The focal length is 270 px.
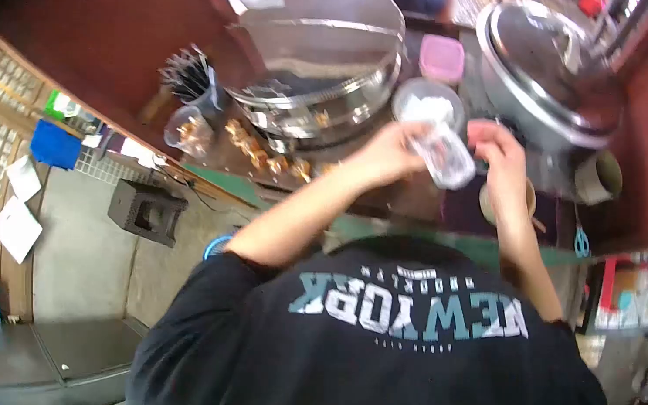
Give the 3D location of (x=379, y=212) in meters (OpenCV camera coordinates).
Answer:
(0.111, 0.019, 0.531)

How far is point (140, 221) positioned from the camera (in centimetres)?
152.0

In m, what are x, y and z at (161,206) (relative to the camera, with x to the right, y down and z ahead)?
(-1.240, 0.032, 1.771)

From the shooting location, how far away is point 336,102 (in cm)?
54.5

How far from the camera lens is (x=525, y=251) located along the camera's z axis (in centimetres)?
26.5

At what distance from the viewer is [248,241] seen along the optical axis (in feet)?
1.15

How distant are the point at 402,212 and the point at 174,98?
0.62m

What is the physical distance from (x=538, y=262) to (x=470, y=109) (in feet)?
1.37

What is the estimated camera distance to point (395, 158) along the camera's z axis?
33.2cm

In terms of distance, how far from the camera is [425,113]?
21.31 inches

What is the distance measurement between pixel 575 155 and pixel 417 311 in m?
0.63

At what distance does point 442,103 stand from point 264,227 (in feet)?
1.48

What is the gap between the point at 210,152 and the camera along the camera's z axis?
65.8 cm

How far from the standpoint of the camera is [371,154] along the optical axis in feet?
1.11

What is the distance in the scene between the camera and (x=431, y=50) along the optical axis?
0.56 meters

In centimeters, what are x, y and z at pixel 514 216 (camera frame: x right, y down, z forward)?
(22.7, 1.7, 26.3)
